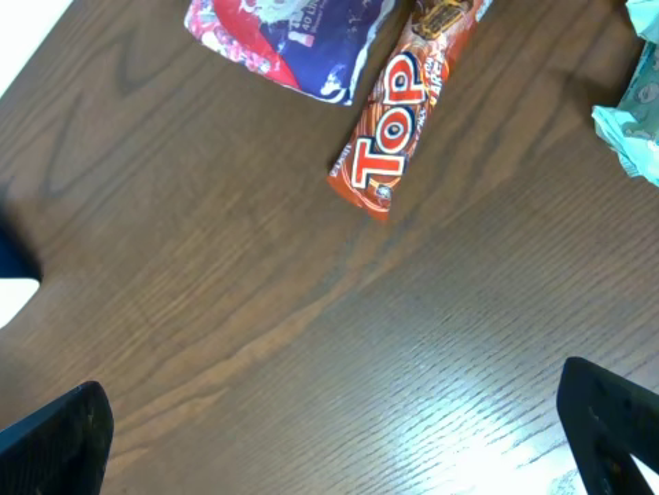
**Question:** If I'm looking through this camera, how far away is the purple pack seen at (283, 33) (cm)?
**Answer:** 26.8cm.

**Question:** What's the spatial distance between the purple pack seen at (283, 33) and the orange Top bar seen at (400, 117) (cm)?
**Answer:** 9.0cm.

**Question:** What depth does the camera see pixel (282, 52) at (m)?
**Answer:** 0.273m.

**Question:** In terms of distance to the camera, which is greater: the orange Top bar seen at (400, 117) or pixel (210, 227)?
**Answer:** Pixel (210, 227).

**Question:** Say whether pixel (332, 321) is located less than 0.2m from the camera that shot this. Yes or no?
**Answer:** No.

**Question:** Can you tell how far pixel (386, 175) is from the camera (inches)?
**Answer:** 11.6in.

